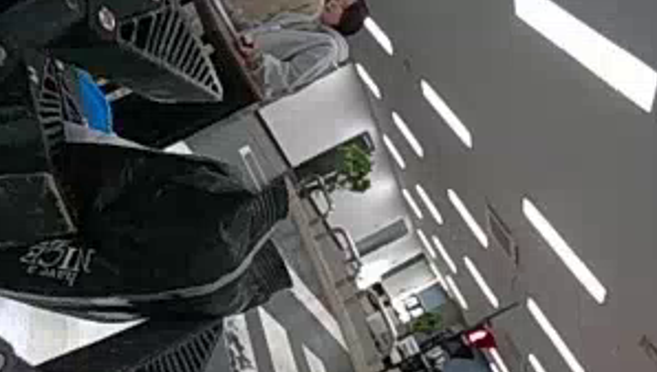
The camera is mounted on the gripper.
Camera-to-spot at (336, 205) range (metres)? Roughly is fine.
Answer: About 8.0 metres from the camera.
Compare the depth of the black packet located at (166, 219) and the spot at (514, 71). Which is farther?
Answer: Looks like the spot at (514, 71).
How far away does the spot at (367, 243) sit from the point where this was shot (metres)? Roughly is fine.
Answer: Depth: 8.2 metres.
